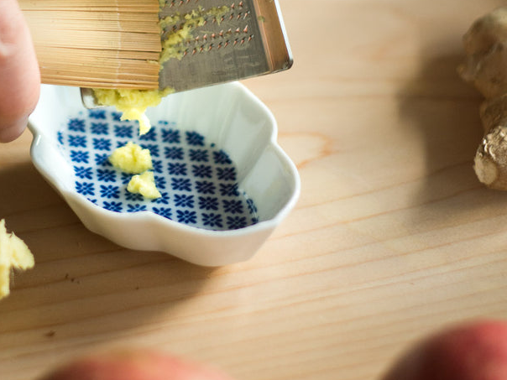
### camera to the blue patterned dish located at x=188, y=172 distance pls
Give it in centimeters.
About 48.0 centimeters from the camera.

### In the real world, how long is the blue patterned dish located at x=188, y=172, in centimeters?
9.2 centimeters.

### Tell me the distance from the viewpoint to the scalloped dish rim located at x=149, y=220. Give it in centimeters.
Maybe 43.5 centimeters.

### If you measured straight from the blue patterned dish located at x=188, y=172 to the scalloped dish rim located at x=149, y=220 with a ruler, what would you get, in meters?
Best guess: 0.050 meters.

